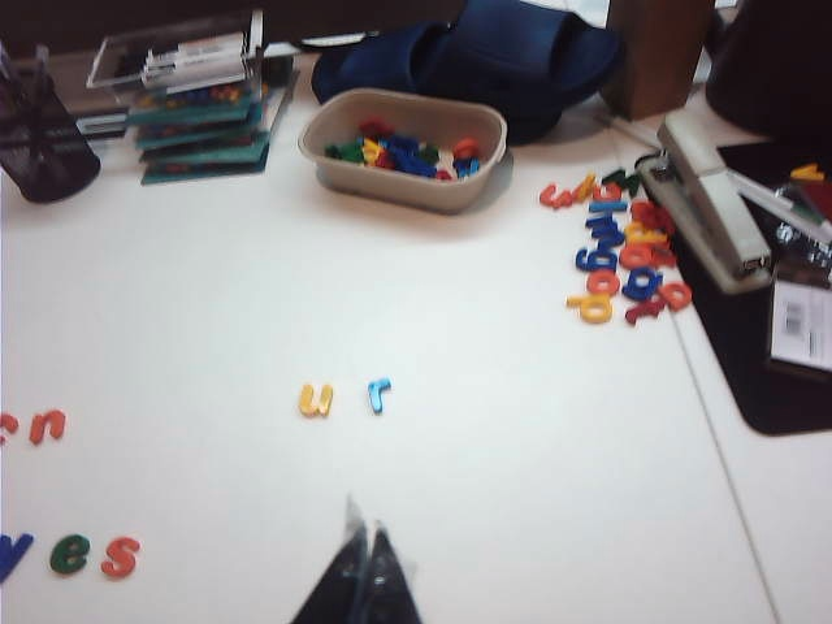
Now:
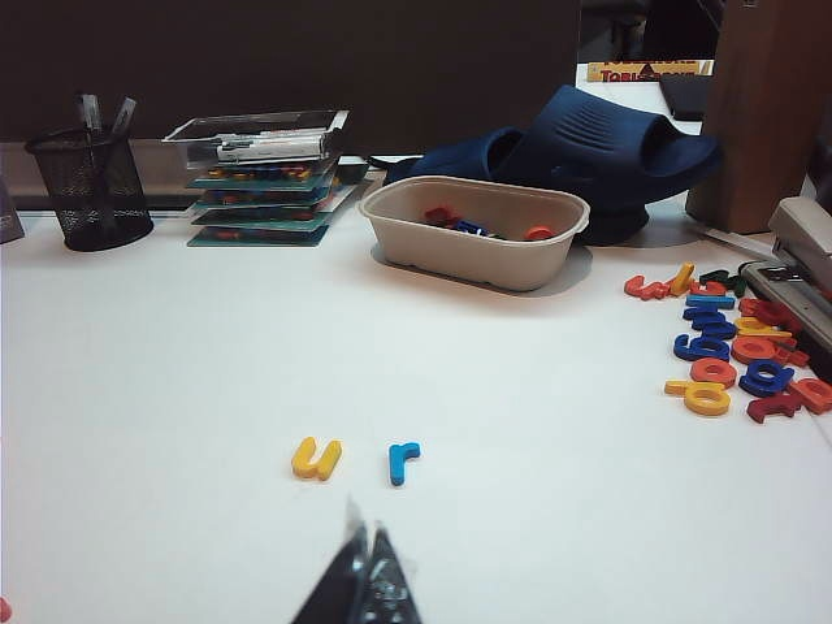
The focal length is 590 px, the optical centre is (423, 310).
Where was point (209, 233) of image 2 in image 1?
[158, 168]
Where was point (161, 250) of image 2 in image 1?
[117, 192]
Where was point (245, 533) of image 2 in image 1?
[278, 467]
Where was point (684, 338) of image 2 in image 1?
[583, 253]
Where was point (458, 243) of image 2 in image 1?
[395, 182]
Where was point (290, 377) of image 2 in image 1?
[277, 328]
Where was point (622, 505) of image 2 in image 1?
[533, 408]
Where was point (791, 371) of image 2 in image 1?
[660, 276]
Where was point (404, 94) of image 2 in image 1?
out of view
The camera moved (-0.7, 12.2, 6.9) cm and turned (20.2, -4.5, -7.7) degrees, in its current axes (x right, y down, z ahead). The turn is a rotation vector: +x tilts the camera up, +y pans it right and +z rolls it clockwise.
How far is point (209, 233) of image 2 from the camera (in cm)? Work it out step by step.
In image 1: (158, 168)
Lens distortion: small
Without the rotation = (158, 168) rotated by (-20.2, 4.5, 7.7) degrees = (225, 350)
Disparity in y = 350 - 233 = 117 px
Pixels from centre = 350 - 310 = 40 px
Depth = (focal length * move down - pixels from centre * move ahead) / disparity = (590 * 12.2 - 40 * 6.9) / 117 = (7198 - 276) / 117 = 6922 / 117 = 59.2 cm
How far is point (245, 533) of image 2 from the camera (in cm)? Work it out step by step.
In image 1: (278, 467)
Lens distortion: small
Without the rotation = (278, 467) rotated by (-20.2, 4.5, 7.7) degrees = (268, 695)
Disparity in y = 695 - 533 = 162 px
Pixels from centre = 695 - 310 = 385 px
Depth = (focal length * move down - pixels from centre * move ahead) / disparity = (590 * 12.2 - 385 * 6.9) / 162 = (7198 - 2656.5) / 162 = 4541.5 / 162 = 28.0 cm
